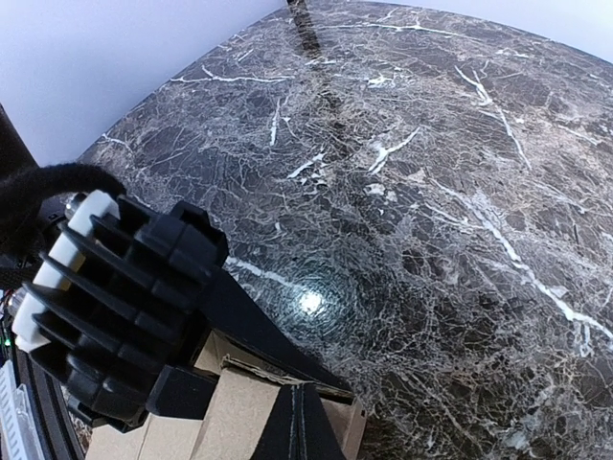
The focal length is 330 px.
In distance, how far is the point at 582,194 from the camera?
0.617ft

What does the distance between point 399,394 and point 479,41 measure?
16.49 inches

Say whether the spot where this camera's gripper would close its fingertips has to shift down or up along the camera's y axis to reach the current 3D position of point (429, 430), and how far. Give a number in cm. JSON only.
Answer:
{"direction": "down", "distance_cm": 5.8}

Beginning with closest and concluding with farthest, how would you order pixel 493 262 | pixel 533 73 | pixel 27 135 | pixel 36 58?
pixel 493 262 → pixel 533 73 → pixel 36 58 → pixel 27 135

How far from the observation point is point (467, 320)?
0.575ft

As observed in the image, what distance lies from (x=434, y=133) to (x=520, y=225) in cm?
11.5

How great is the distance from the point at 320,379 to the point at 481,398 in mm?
104

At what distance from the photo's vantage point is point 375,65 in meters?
0.356

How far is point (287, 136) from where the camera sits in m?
0.323

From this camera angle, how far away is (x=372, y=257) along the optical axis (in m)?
0.220

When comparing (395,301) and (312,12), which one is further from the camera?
(312,12)

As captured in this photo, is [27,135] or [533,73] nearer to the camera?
[533,73]

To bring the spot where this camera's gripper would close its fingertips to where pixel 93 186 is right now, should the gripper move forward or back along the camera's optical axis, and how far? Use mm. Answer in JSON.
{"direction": "back", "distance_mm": 32}

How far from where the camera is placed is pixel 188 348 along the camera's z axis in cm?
10.9

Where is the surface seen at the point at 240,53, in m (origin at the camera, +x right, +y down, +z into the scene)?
(-0.097, -0.304, 0.501)

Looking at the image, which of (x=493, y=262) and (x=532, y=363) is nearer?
(x=532, y=363)

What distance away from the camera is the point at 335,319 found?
0.204 meters

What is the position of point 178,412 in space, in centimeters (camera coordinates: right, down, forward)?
(-4.3, 6.6, 10.2)

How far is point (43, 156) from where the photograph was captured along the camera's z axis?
468 mm

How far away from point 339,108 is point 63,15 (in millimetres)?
514

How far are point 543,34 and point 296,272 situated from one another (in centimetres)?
47.8

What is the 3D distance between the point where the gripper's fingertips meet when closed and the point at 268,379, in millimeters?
22

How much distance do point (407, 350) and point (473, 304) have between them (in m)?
0.050

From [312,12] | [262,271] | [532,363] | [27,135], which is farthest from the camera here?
[312,12]

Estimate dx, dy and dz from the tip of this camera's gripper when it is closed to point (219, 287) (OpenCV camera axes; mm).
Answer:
(-29, -31, 26)

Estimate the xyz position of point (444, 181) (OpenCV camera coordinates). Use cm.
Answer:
(11.4, -3.8, 23.6)

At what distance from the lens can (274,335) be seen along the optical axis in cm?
12.0
